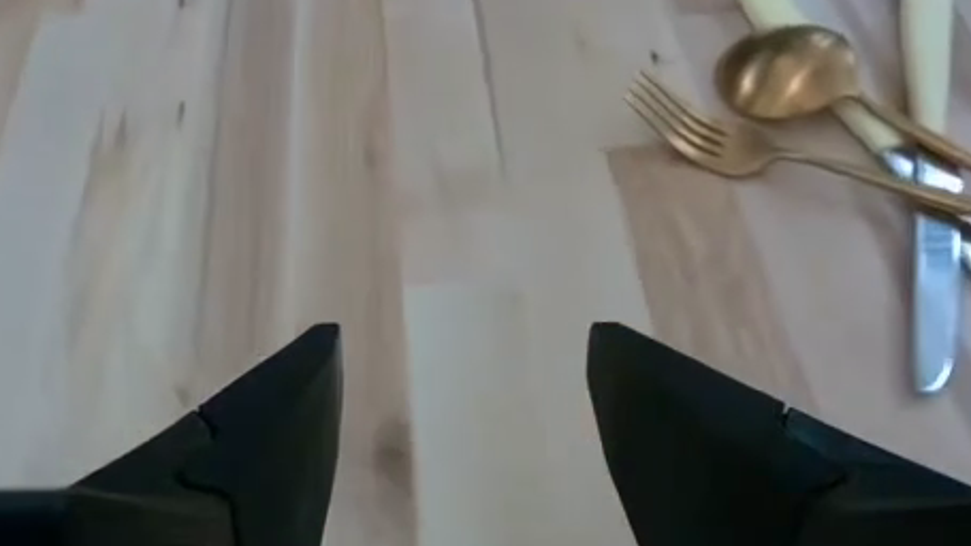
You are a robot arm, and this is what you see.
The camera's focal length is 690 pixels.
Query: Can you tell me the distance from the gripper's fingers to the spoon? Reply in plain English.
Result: I estimate 245 millimetres.
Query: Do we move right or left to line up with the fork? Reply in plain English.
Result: Confirmed: right.
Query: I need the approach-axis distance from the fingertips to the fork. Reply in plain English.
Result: 179 millimetres ahead.
